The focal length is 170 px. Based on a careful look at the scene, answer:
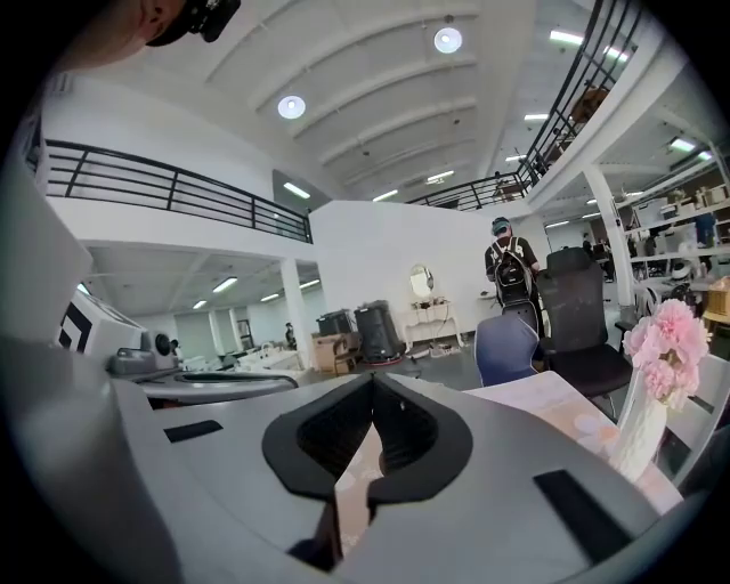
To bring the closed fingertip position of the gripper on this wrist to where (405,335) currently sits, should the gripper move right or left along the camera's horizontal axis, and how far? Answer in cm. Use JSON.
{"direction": "right", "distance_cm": 59.9}

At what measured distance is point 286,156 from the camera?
10.993 feet

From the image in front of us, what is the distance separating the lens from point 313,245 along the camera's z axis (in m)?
3.588

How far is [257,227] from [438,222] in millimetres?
3185

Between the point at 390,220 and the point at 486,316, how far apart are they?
2395 mm

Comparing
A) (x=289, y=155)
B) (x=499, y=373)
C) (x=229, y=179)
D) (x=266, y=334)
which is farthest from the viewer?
(x=266, y=334)

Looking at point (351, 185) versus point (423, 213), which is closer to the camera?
point (423, 213)

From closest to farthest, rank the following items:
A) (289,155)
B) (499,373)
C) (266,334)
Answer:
(499,373) → (289,155) → (266,334)

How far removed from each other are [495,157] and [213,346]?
10.970m

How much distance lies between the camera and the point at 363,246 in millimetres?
3262

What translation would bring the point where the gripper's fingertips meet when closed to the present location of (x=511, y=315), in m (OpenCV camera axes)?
(0.898, 0.109, 0.795)

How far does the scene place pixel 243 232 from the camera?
2.136 metres

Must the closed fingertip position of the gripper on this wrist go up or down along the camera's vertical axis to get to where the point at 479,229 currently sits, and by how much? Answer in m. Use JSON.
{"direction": "up", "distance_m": 1.090}

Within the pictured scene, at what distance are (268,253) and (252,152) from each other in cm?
228.4

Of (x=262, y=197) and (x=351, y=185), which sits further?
(x=351, y=185)

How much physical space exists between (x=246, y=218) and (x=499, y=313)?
14.433 ft

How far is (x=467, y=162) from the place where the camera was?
17.111 feet

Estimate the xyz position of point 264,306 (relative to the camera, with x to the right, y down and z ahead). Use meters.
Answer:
(-4.015, 0.628, 5.920)

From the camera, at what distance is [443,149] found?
4717mm

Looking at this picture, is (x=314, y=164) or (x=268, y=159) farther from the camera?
(x=314, y=164)

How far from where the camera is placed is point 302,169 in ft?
12.648

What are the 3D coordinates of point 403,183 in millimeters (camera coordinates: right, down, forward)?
(1329, -4279, 6204)

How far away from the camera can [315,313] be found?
587.8 centimetres

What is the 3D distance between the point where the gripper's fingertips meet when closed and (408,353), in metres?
2.779

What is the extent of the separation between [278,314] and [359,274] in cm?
468.0

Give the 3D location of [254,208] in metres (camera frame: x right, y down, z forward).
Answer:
(-2.009, -1.426, 2.519)

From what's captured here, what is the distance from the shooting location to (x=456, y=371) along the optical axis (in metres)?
1.773
